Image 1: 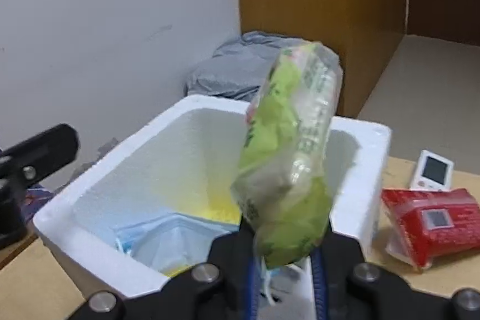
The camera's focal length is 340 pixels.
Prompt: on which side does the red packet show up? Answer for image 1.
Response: Right

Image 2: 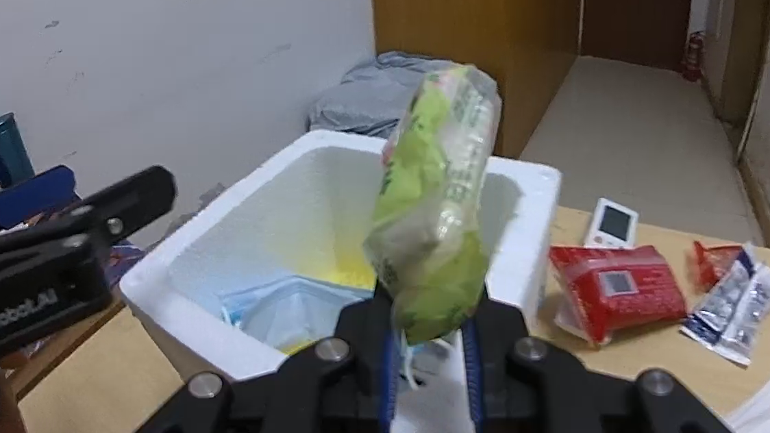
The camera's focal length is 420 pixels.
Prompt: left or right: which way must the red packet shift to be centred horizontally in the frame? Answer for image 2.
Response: Left

